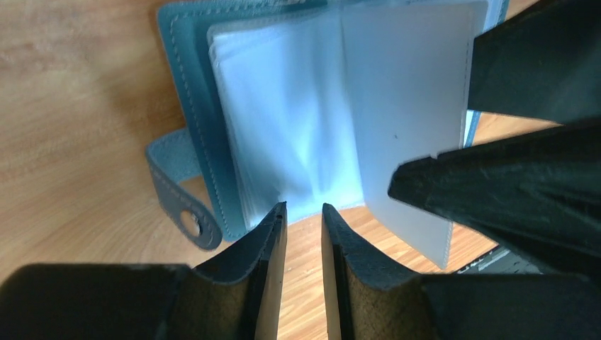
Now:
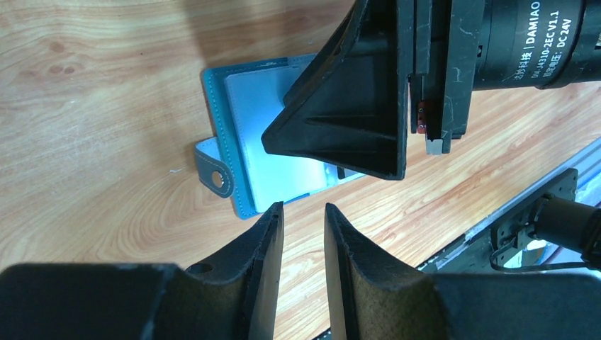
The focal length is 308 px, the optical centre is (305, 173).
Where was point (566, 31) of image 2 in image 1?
out of view
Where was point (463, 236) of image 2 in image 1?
hidden
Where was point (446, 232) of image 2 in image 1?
hidden
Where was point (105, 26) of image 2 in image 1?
out of view
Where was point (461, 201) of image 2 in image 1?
hidden
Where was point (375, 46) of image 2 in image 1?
moved
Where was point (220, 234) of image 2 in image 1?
hidden
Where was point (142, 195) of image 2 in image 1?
[111, 235]
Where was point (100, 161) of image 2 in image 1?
[32, 197]
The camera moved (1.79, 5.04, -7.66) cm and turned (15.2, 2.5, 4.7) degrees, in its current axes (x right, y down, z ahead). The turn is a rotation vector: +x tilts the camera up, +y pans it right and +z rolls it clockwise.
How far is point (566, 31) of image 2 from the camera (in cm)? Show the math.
In image 1: out of view, so can't triangulate
Estimated depth ~ 10.9 cm
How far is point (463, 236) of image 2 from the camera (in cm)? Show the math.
In image 1: hidden, so can't triangulate
Estimated depth ~ 36.7 cm
